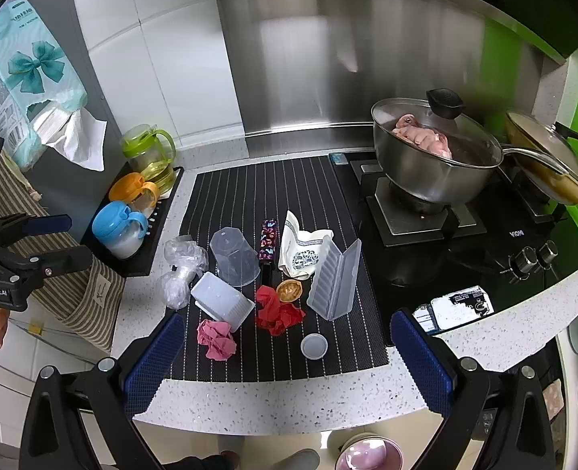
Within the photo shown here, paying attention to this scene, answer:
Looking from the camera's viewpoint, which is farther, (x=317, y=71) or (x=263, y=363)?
(x=317, y=71)

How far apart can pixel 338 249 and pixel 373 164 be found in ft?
0.787

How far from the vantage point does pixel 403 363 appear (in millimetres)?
255

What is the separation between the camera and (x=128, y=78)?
0.364 m

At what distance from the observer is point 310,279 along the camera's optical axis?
0.345m

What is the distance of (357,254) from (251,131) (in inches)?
14.57

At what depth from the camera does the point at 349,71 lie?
41.7cm

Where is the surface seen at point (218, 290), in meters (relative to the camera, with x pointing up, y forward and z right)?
(-0.071, 0.305, -0.091)

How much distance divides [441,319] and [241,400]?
280 millimetres

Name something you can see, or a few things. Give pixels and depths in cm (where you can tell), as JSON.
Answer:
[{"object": "lidded steel pot", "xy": [435, 159], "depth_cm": 25.6}, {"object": "clear plastic bag", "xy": [182, 268]}, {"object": "pink bowl", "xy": [369, 461]}, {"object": "small round lid", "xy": [314, 347], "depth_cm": 28.1}, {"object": "pink crumpled paper", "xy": [218, 339], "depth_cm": 26.1}, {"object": "white pouch", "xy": [300, 248], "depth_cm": 36.9}]

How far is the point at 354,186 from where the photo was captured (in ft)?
1.497

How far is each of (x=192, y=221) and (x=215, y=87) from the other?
10.94 inches

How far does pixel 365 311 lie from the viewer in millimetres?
307

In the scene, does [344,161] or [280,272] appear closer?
[280,272]

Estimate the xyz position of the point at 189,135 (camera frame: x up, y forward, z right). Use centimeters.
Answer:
(22.9, 50.5, -22.6)

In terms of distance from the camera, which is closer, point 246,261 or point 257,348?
point 257,348

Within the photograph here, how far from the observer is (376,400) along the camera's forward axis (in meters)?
0.232

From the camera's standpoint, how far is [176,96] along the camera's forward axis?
42.6 centimetres
